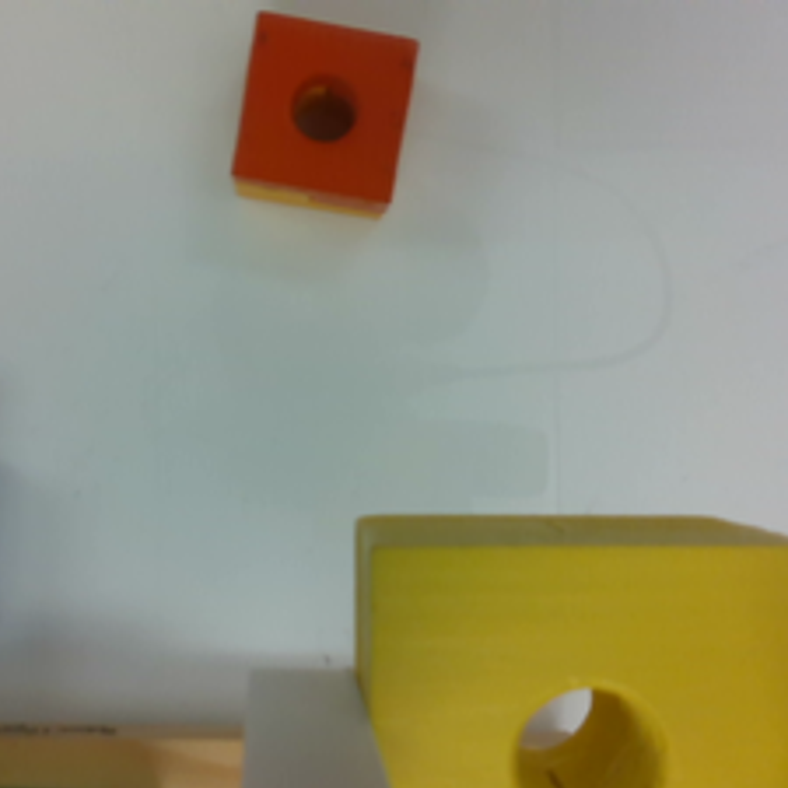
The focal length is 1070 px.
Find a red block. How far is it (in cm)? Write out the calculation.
Location: (327, 96)
Endpoints: (246, 102), (405, 129)
Size in the image = √((405 − 246)² + (129 − 102)²) = 161 px
Physical size ≈ 3.9 cm
Depth = focal length × physical size / size in the image = 1070 × 3.9 / 161 = 25.9 cm
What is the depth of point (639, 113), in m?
0.29
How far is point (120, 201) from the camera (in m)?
0.29
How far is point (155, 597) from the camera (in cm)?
29.9
